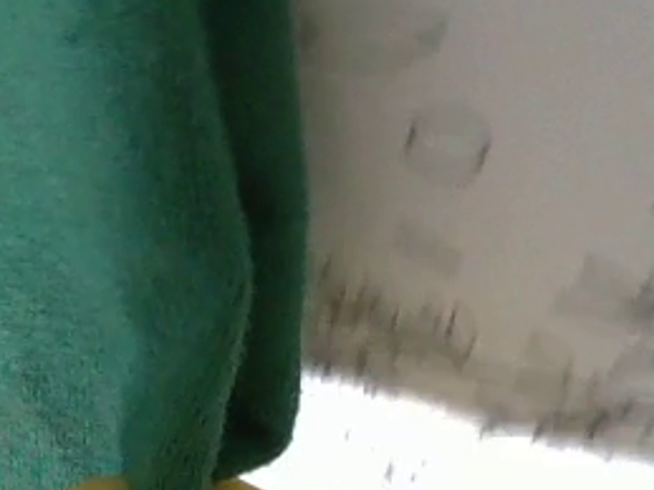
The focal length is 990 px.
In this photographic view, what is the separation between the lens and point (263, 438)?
10.3 centimetres

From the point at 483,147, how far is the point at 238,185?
0.02 meters

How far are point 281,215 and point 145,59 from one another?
1.9 cm

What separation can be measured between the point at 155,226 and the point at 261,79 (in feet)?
0.06

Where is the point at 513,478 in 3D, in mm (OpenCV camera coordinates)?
(18, 23, 105)

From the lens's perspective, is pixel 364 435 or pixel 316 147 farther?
pixel 364 435

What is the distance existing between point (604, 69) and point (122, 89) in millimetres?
39

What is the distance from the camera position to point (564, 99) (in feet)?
0.25

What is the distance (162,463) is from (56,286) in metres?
0.03

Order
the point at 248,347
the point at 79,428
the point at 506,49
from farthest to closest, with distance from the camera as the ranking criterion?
1. the point at 79,428
2. the point at 248,347
3. the point at 506,49

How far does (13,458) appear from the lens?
128mm

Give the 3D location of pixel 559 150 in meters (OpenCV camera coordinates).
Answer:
(0.017, -0.007, 0.080)

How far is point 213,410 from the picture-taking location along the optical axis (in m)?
0.09

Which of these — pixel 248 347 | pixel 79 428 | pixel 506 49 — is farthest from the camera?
pixel 79 428

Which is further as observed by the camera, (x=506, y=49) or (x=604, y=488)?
(x=604, y=488)

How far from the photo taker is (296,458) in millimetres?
116

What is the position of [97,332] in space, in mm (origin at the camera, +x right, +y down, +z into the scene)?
(-25, 10, 107)

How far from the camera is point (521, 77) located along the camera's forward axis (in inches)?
3.03

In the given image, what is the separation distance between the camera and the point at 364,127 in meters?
0.08

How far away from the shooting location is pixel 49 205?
9.8cm

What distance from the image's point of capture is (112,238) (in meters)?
0.10

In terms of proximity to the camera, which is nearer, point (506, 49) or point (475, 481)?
point (506, 49)
